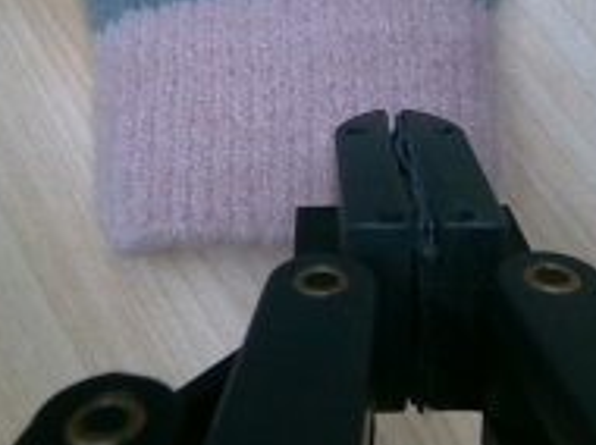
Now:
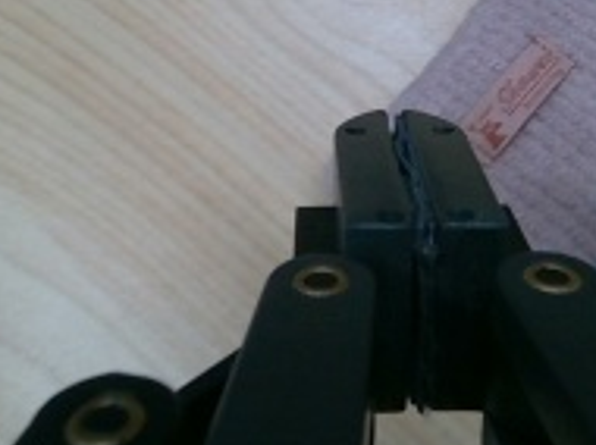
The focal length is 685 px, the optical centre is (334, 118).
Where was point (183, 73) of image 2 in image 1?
out of view
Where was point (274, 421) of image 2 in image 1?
on the gripper
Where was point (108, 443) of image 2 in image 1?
on the gripper
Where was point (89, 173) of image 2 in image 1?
out of view
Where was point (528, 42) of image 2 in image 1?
out of view
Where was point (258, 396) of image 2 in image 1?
on the gripper
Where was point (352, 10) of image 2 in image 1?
out of view
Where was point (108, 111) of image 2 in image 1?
out of view
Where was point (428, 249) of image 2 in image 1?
on the gripper
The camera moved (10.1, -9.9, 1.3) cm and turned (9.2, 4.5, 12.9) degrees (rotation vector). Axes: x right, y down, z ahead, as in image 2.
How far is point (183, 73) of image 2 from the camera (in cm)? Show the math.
In image 1: out of view, so can't triangulate
Depth ~ 17.6 cm
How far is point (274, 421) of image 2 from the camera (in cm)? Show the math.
In image 1: it moves with the camera, so can't triangulate
Depth ~ 5.1 cm
